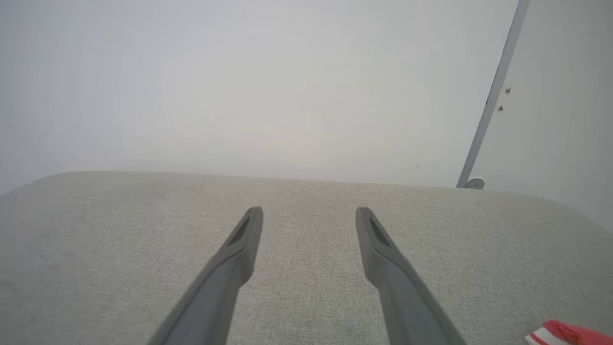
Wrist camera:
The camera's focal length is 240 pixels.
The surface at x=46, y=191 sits 436 mm from the camera.
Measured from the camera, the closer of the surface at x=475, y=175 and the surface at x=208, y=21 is the surface at x=208, y=21.
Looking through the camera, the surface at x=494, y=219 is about 311 mm away.
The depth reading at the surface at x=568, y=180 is 529 mm.
